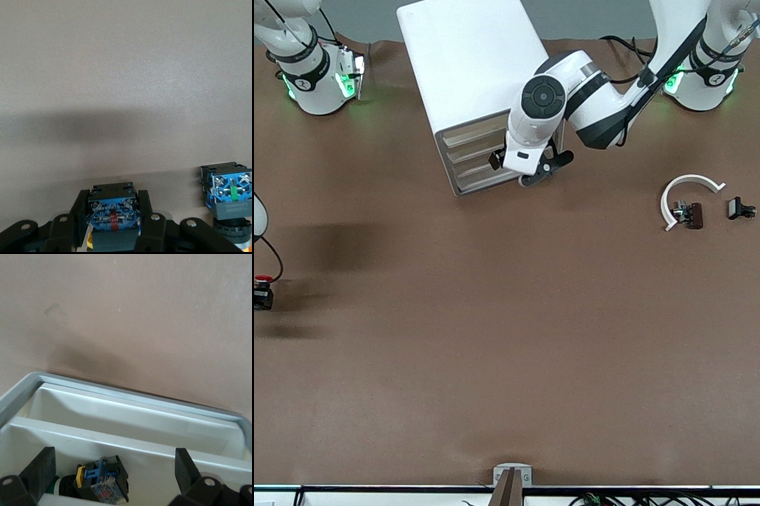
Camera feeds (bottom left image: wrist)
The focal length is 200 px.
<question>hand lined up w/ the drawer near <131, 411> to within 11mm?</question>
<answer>No</answer>
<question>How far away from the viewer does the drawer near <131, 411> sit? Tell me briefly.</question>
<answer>Along the camera's viewing axis, the drawer near <131, 411> is 243mm out.</answer>
